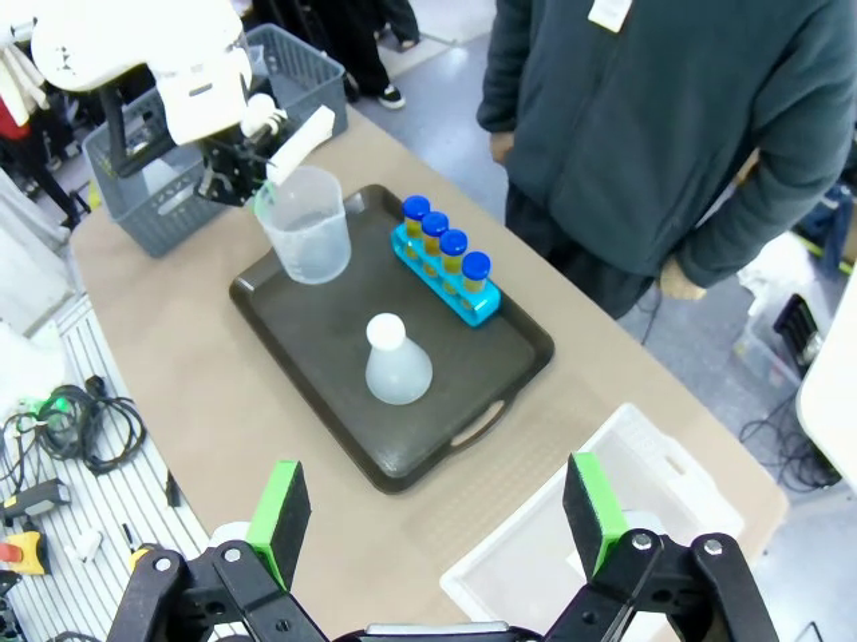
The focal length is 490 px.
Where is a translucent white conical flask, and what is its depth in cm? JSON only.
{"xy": [399, 364], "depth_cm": 53.3}
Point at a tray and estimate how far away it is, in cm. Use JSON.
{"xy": [311, 327], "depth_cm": 65.7}
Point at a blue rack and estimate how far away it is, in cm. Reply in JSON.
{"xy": [474, 306], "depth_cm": 60.0}
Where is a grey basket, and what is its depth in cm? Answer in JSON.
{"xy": [156, 206], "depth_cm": 64.9}
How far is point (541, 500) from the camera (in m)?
0.523
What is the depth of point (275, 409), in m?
0.615
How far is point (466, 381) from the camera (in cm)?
61.2
